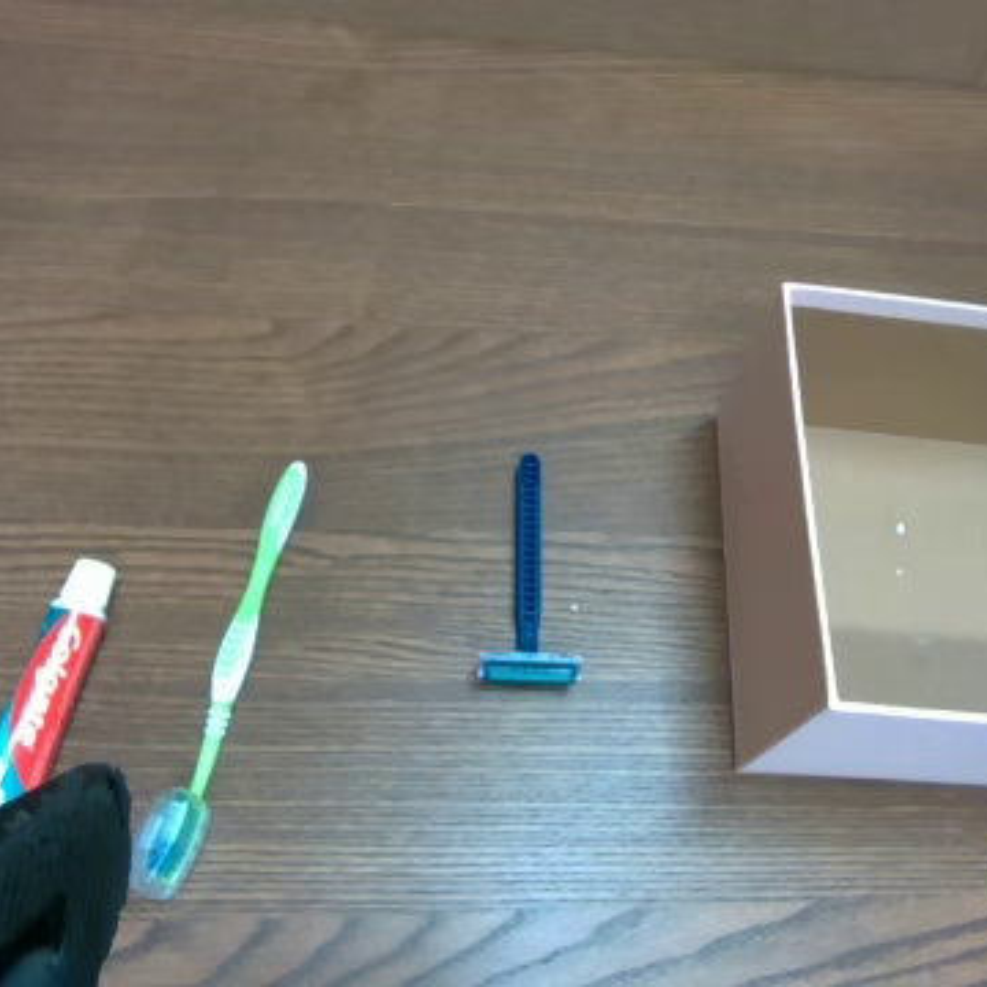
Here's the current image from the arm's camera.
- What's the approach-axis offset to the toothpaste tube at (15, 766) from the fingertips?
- ~18 cm
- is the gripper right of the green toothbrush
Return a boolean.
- True
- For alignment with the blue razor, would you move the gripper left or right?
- Left
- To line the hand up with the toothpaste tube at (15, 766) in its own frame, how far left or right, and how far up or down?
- 21 cm left / 16 cm down
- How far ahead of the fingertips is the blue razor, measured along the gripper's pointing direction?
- ~24 cm
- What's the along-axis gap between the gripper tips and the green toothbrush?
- ~17 cm
